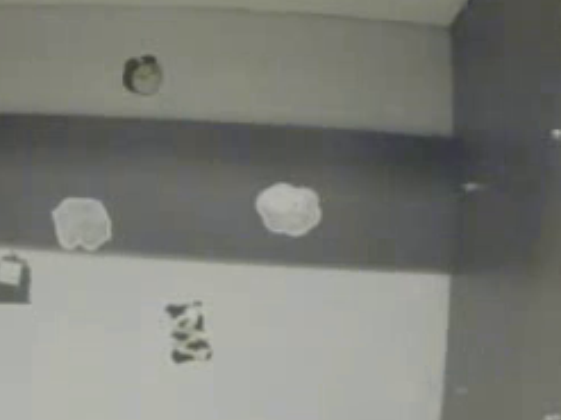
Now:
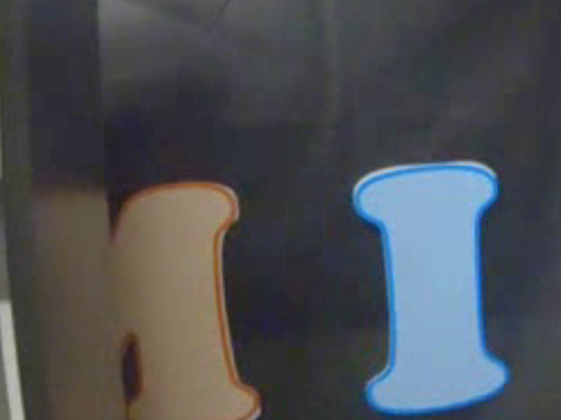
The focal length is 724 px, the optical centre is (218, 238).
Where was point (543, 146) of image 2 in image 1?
out of view
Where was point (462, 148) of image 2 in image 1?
out of view
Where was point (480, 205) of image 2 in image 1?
out of view
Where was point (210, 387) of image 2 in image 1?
hidden
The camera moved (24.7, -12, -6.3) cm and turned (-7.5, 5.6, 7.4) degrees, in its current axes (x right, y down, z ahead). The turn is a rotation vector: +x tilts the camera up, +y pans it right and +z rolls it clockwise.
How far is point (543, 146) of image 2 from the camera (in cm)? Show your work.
Match in image 1: out of view, so can't triangulate
Depth ≈ 78.3 cm
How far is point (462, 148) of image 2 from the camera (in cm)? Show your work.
Match in image 1: out of view, so can't triangulate
Depth ≈ 78.9 cm
